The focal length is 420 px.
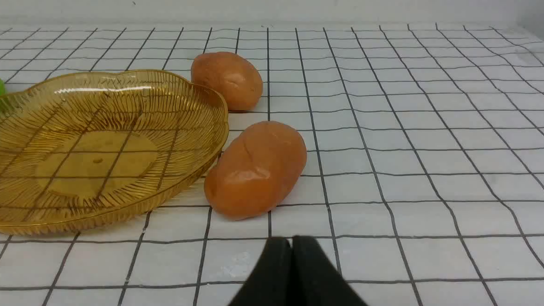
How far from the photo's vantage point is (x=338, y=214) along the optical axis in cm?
33.5

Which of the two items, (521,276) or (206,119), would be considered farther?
(206,119)

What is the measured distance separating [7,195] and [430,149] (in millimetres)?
384

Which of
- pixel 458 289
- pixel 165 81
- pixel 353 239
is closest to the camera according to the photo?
pixel 458 289

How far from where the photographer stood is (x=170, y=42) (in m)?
0.652

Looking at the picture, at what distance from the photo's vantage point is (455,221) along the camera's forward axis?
0.328 meters

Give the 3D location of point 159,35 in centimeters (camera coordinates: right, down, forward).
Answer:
(-17.9, -18.6, 67.6)

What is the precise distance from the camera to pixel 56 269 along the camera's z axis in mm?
293

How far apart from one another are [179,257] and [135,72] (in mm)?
253

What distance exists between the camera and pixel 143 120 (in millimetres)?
456

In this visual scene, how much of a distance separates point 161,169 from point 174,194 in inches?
2.57

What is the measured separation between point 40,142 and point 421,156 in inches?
14.70

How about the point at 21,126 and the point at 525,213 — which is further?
the point at 21,126

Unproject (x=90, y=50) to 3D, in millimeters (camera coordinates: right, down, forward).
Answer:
(-266, -150, 626)

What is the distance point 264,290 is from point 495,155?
0.383m

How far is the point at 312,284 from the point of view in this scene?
0.088 m

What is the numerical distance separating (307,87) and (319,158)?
149 mm

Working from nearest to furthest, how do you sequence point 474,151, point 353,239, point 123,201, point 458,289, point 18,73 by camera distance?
point 458,289 → point 353,239 → point 123,201 → point 474,151 → point 18,73

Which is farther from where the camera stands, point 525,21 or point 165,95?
point 525,21

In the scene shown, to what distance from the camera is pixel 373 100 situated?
49.2 centimetres

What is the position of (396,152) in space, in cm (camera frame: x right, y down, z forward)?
(12.1, -0.1, 40.7)

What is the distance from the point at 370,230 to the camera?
321mm

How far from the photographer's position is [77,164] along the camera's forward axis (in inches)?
15.51
